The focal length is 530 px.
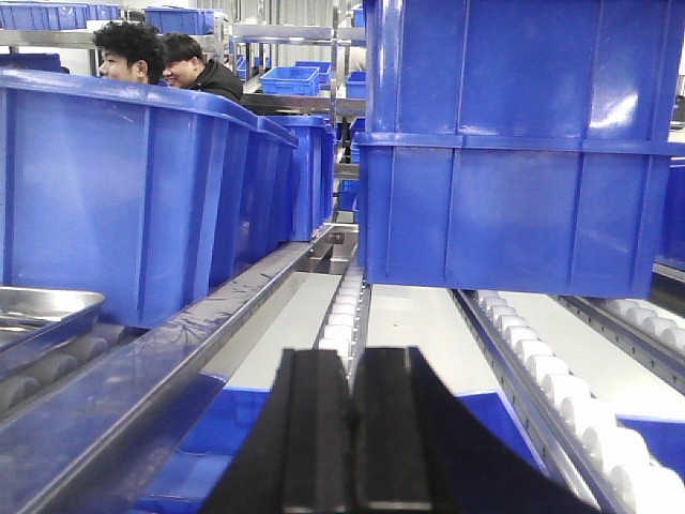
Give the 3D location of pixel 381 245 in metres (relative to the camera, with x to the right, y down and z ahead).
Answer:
(0.043, 0.006, 0.590)

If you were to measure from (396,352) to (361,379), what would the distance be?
0.041 feet

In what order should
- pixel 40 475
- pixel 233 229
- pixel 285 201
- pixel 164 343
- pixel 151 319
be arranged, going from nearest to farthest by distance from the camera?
pixel 40 475, pixel 164 343, pixel 151 319, pixel 233 229, pixel 285 201

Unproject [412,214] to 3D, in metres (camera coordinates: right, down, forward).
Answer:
(0.077, -0.028, 0.580)

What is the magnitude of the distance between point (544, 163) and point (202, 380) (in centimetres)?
41.3

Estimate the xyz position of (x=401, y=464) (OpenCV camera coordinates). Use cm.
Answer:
(0.8, 3.2, 7.6)

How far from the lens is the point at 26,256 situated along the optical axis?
376mm

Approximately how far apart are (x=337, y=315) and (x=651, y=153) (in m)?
0.356

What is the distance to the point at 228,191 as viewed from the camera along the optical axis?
41.9 cm

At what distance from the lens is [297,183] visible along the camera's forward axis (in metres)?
0.777

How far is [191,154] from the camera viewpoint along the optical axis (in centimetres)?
36.6

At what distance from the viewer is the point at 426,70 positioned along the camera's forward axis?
21.83 inches

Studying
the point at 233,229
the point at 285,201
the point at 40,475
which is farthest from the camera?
the point at 285,201

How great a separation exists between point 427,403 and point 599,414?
0.860 ft

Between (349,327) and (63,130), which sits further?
(349,327)

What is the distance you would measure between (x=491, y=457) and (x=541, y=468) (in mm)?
331

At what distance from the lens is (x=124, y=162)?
1.174 feet

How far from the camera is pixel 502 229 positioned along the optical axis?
572mm

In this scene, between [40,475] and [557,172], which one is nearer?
[40,475]

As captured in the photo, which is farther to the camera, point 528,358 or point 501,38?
point 501,38

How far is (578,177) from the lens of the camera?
55.4 centimetres

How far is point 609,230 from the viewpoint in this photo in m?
0.560

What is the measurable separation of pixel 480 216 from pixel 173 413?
0.400 metres
